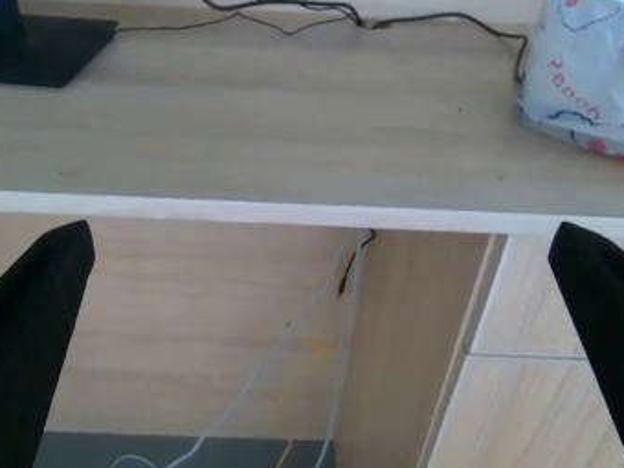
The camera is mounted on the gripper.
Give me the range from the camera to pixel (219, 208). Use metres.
0.439 metres

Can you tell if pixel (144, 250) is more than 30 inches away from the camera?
yes

